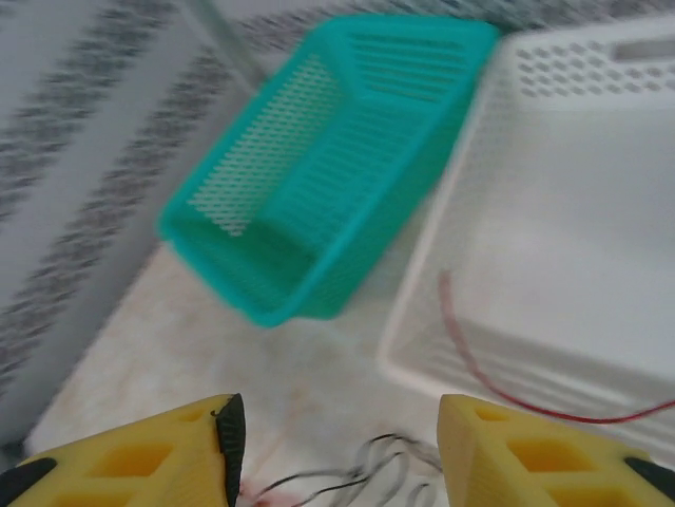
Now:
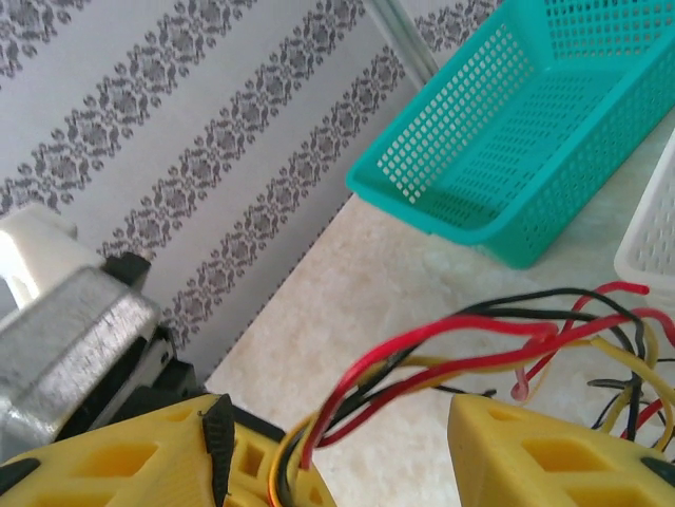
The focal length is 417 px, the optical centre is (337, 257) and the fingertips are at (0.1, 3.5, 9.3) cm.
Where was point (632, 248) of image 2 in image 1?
[393, 341]
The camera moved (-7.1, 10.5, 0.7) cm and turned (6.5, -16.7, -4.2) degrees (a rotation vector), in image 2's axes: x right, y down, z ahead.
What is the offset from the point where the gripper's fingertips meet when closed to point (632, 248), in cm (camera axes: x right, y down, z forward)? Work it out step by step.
In image 1: (393, 341)
Lens distortion: small
Without the rotation = (393, 341) rotated by (-6.5, 16.7, 4.2) degrees = (521, 411)
Disparity in y = 411 - 248 = 163 px
Pixels from centre = 411 - 257 = 154 px
Depth = (focal length · move down - pixels from centre · move ahead) / disparity = (417 · 10.5 - 154 · 0.7) / 163 = (4378.5 - 107.8) / 163 = 4270.7 / 163 = 26.2 cm
Right of the camera ≈ 18.8 cm
Down from the camera ≈ -0.6 cm
From the fingertips = (right, down, depth) - fingertips = (18.8, -0.6, 26.2) - (0.1, 3.5, 9.3) = (18.7, -4.1, 16.9) cm
If I closed now, would that point be between the fingertips? no
